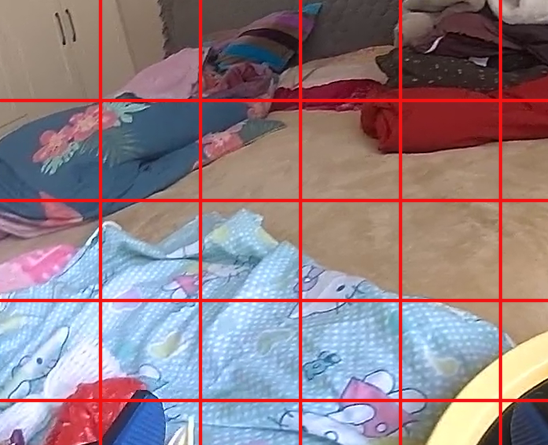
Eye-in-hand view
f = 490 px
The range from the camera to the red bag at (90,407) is 28.7 cm.
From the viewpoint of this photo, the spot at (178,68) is 146.7 cm away.
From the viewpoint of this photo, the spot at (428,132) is 72.4 cm away.
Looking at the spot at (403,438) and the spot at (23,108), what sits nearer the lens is the spot at (403,438).
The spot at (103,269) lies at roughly 59.2 cm from the camera.
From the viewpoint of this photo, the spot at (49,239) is 88.8 cm away.
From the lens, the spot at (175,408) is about 32.8 cm away.
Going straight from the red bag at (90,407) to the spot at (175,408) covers 6.7 cm.
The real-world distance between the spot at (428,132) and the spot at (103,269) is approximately 51.8 cm.
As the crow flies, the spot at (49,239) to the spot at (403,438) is 83.1 cm.
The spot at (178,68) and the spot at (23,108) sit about 163.7 cm from each other.
